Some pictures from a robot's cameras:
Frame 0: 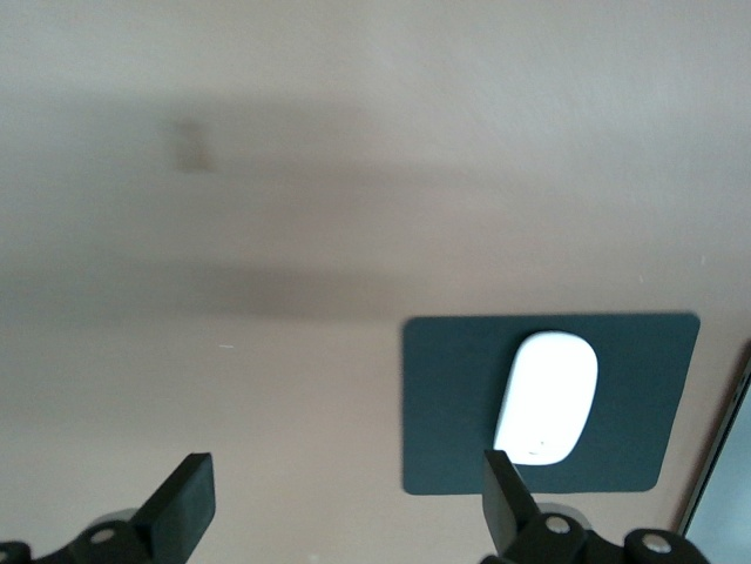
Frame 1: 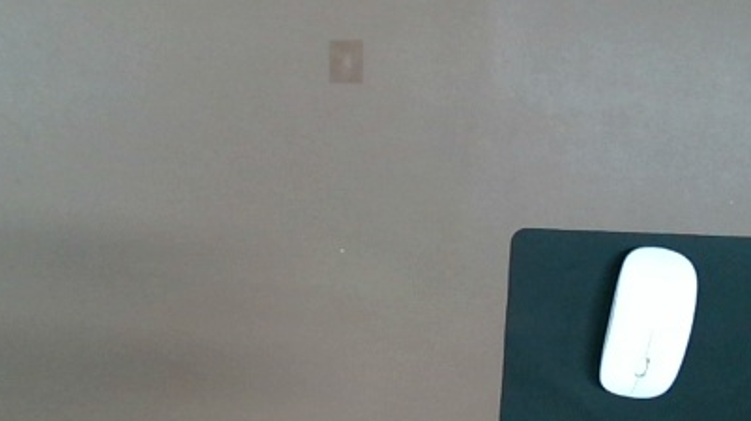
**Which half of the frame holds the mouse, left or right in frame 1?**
Right.

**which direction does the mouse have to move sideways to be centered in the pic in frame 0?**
Left.

